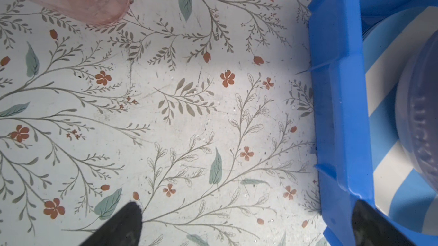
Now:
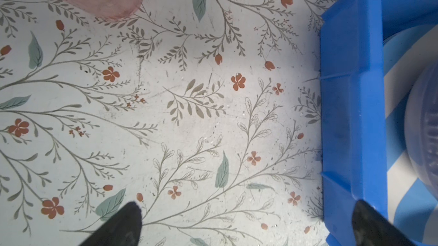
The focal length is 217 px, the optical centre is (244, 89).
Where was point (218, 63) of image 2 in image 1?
[207, 61]
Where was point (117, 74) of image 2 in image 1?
[109, 78]
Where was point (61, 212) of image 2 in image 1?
[62, 212]
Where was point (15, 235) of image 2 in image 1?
[21, 235]
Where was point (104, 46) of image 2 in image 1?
[96, 51]
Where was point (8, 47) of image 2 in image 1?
[7, 58]
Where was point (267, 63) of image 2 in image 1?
[256, 58]
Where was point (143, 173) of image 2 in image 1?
[138, 172]
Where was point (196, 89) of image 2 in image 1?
[186, 87]
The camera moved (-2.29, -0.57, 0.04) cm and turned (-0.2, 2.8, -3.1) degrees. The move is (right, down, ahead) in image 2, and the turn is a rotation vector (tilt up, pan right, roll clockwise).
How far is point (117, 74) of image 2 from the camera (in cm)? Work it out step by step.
Same point in image 1: (109, 78)
Lens distortion: small
Without the rotation = (109, 78) rotated by (0.2, -2.8, 3.1) degrees = (95, 69)
Parallax in x = 95 − 117 = -22 px
Pixels from centre = 95 − 244 = -149 px
Depth = (focal length × move right − pixels from centre × move ahead) ÷ parallax = (217 × (-2.29) − (-149) × 0.04) ÷ (-22) = (-496.93 − (-5.96)) ÷ (-22) = -490.97 ÷ (-22) = 22.3 cm
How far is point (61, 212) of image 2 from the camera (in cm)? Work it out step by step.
Same point in image 1: (62, 212)
Lens distortion: small, but non-square pixels can throw off triangulation
Depth by eye ≈ 20.3 cm
